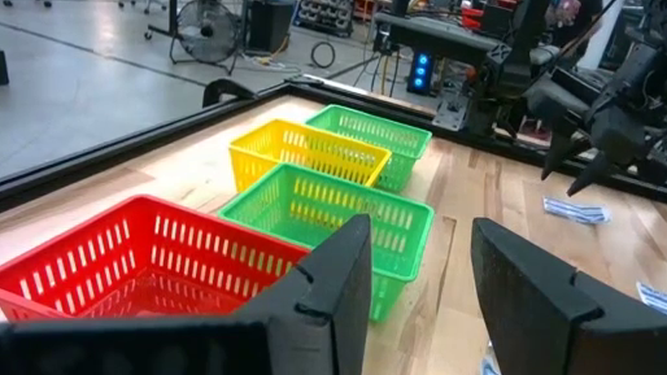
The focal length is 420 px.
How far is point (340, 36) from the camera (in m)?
4.105
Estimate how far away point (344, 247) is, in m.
0.085
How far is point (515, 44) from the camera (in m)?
0.656
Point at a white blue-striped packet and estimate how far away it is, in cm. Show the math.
Location: (587, 214)
Edge pixels: (544, 206), (610, 218)
Size in pixels = sqrt((610 - 544)^2 + (218 - 206)^2) = 67 px
Actual size ≈ 10.0 cm
Distance from the camera = focal length * actual size / size in pixels = 420 * 10.0 / 67 = 62.7 cm
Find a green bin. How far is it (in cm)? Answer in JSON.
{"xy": [299, 203], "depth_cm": 42.3}
